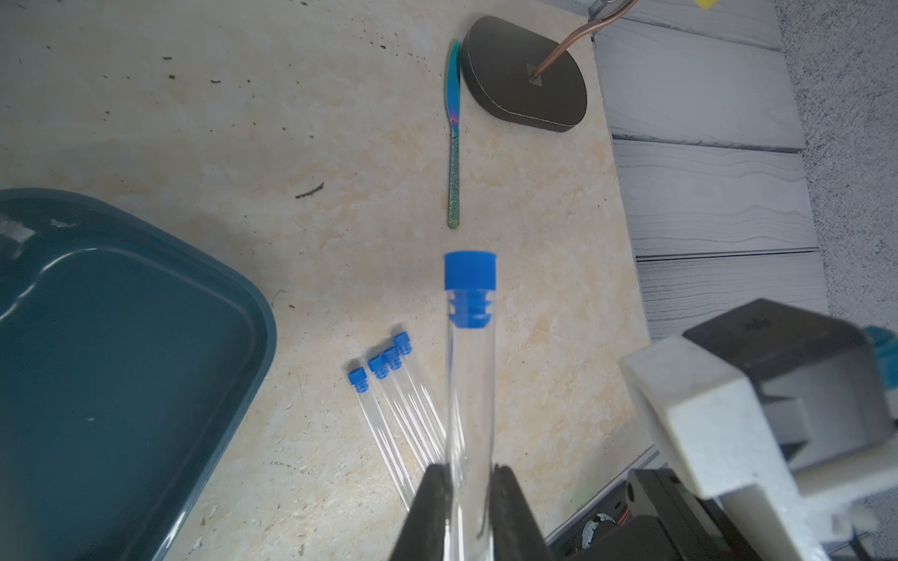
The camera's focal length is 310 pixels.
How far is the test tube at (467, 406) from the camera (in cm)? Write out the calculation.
Actual size ≈ 1.2 cm
Edges: (448, 406), (493, 406)
Size in pixels = 493 - 448 = 45 px
Distance from the camera = focal length · actual size / size in pixels = 310 · 1.2 / 45 = 8.3 cm
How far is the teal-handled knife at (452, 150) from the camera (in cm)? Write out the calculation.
Actual size ≈ 22.2 cm
Edges: (452, 43), (452, 228)
Size in pixels = 228 - 43 = 185 px
Distance from the camera = focal length · actual size / size in pixels = 310 · 22.2 / 185 = 37.2 cm
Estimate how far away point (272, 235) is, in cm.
27.9
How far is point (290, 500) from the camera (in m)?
0.269
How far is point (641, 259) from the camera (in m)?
0.603
